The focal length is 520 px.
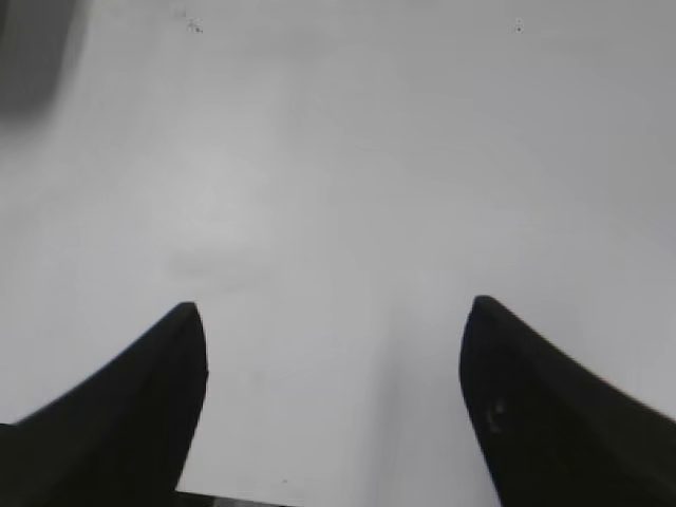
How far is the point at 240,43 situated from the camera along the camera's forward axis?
0.34m

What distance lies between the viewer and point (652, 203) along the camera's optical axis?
1.055ft

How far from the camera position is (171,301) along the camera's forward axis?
0.32 m

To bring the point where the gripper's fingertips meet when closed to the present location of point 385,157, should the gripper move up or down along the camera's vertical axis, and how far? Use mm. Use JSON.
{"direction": "up", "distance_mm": 74}

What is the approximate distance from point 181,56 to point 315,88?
0.09m

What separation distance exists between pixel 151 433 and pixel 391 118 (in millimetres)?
271

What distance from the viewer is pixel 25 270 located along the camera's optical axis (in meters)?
0.33

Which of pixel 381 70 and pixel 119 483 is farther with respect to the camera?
pixel 381 70

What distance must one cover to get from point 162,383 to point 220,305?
0.751ft

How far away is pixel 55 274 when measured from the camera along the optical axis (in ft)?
1.06

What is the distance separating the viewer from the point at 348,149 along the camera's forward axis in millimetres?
329

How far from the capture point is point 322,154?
0.33m

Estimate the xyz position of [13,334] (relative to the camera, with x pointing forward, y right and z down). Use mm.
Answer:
(321, -201, 61)

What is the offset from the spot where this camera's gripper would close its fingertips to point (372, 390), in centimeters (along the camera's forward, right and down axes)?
(19.0, 2.0, 6.8)

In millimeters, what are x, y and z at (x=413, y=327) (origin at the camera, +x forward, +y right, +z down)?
(315, 45, 57)

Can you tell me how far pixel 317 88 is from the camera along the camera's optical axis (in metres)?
0.33

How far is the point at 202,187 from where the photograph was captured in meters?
0.33

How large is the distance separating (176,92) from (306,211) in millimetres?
115

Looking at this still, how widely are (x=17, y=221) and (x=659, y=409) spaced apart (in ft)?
1.33

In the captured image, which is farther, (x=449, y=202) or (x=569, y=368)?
(x=449, y=202)

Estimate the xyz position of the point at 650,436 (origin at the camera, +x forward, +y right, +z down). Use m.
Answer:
(0.068, 0.040, 0.026)

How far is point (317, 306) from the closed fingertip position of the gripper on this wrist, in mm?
198

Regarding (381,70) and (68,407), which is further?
(381,70)

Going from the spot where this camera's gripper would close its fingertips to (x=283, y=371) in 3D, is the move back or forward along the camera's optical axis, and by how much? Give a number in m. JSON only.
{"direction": "forward", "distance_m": 0.192}
